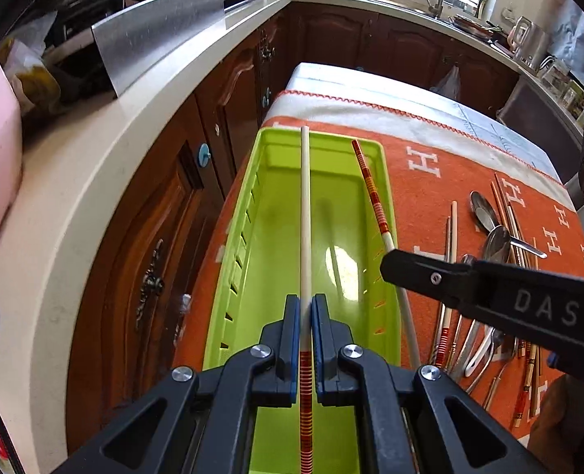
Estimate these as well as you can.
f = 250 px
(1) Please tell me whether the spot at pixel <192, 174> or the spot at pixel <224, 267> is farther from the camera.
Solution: The spot at pixel <192, 174> is further.
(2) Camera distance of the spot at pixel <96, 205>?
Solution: The camera is 13.8 centimetres from the spot at pixel <96, 205>.
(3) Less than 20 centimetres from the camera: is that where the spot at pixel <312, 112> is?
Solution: no
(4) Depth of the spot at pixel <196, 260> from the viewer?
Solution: About 39.4 centimetres from the camera.
